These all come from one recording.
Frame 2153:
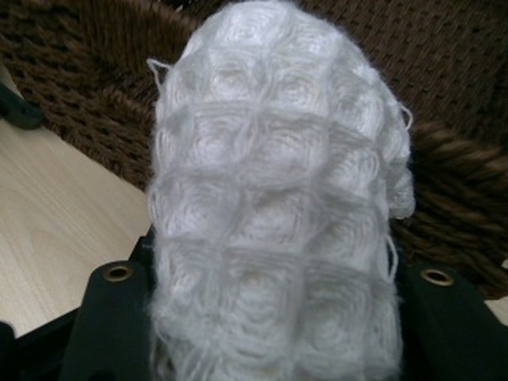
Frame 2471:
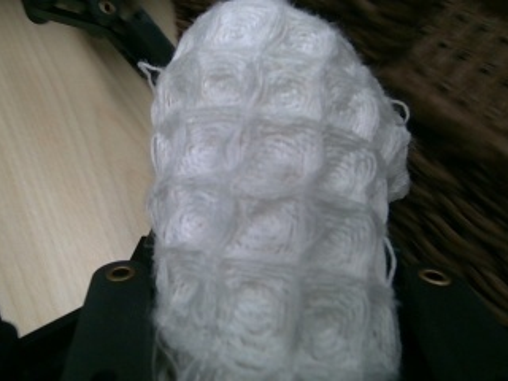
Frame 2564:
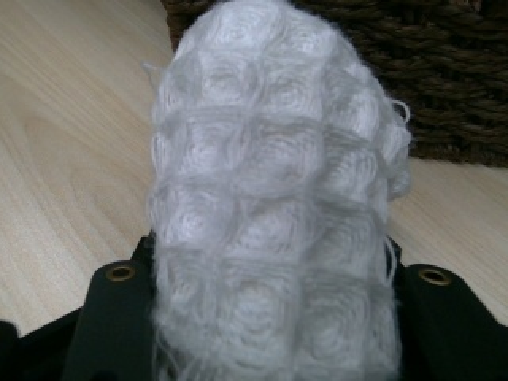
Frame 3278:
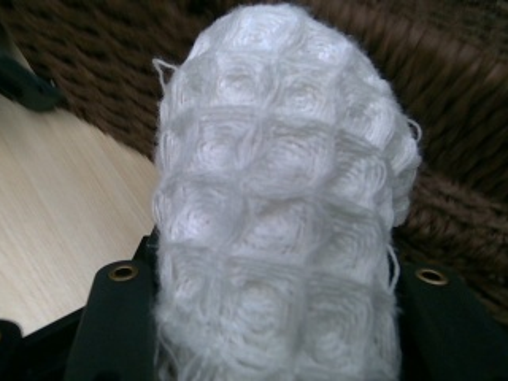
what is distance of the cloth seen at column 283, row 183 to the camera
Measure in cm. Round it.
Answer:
The image puts the cloth seen at column 283, row 183 at a depth of 6 centimetres.
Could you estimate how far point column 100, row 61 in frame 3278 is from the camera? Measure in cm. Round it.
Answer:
The distance between the camera and point column 100, row 61 in frame 3278 comes out to 14 centimetres.
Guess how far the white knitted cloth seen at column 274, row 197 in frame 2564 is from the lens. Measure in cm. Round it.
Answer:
The distance between the camera and the white knitted cloth seen at column 274, row 197 in frame 2564 comes out to 6 centimetres.
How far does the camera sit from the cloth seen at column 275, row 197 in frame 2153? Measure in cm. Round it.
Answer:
The estimated depth of the cloth seen at column 275, row 197 in frame 2153 from the camera is 6 centimetres.
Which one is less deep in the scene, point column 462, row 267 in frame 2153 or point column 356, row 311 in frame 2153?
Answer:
Of point column 462, row 267 in frame 2153 and point column 356, row 311 in frame 2153, the camera is closer to point column 356, row 311 in frame 2153.
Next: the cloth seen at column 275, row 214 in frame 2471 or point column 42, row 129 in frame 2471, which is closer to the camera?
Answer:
Of the cloth seen at column 275, row 214 in frame 2471 and point column 42, row 129 in frame 2471, the shallower in depth is the cloth seen at column 275, row 214 in frame 2471.
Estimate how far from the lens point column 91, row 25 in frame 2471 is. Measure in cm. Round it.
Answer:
Seen from the camera, point column 91, row 25 in frame 2471 lies at a depth of 13 centimetres.
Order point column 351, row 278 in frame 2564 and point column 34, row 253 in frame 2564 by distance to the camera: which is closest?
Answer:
Looking at point column 351, row 278 in frame 2564 and point column 34, row 253 in frame 2564, the camera sits closer to point column 351, row 278 in frame 2564.
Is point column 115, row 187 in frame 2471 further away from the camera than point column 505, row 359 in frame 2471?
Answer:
yep
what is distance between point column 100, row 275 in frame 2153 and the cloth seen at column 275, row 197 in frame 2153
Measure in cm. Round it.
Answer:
As the crow flies, point column 100, row 275 in frame 2153 to the cloth seen at column 275, row 197 in frame 2153 is 4 centimetres.
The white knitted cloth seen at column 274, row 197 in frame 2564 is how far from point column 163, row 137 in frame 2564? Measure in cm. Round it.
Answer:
From point column 163, row 137 in frame 2564 to the white knitted cloth seen at column 274, row 197 in frame 2564 it is 3 centimetres.
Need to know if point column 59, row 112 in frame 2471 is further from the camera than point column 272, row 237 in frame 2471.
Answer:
yep
